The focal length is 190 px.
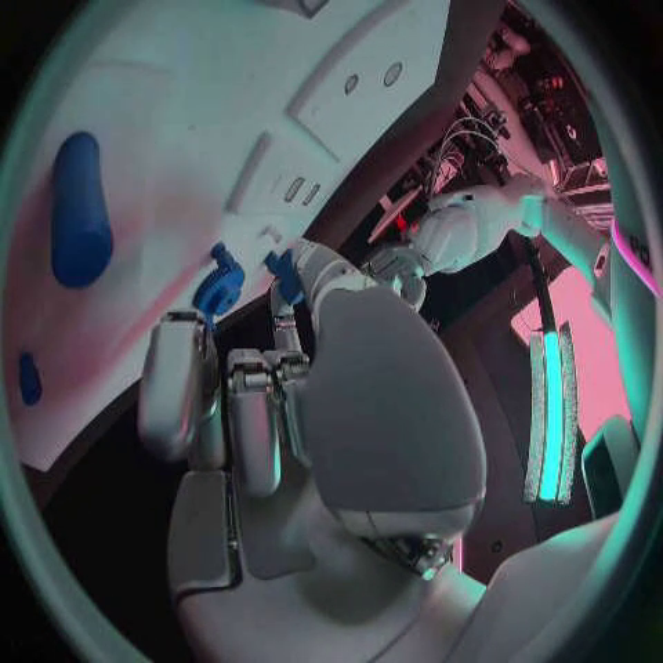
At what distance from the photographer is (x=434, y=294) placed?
258.4cm

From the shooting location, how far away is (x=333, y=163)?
16.4 centimetres

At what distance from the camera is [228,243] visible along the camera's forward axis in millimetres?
144

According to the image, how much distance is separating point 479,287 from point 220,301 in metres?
3.099

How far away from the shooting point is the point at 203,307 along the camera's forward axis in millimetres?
159

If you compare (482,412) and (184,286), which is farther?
(482,412)

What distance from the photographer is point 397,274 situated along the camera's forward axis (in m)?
0.282

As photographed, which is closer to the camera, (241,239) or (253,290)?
(241,239)

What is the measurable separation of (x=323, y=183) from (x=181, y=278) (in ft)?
0.527

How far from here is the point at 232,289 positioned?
0.174 meters

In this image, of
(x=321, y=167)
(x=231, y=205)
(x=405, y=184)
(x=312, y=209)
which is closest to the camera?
(x=231, y=205)

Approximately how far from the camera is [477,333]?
1.991m

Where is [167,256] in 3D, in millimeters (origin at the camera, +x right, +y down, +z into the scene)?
(-104, -39, 92)

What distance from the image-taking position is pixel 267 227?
0.177 metres

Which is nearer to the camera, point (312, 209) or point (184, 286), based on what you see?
point (184, 286)

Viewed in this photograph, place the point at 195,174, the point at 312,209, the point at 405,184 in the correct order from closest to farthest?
the point at 195,174 < the point at 312,209 < the point at 405,184

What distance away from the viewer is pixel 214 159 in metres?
0.073

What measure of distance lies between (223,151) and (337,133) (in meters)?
0.100

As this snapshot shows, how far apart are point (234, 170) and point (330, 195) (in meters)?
0.171

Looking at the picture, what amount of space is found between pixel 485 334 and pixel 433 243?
246.3 cm

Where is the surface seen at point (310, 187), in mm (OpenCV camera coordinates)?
(-16, -115, 164)

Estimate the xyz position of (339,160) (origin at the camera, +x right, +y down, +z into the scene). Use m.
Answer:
(0.013, -0.144, 0.166)

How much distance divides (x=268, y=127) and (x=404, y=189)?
5.448ft
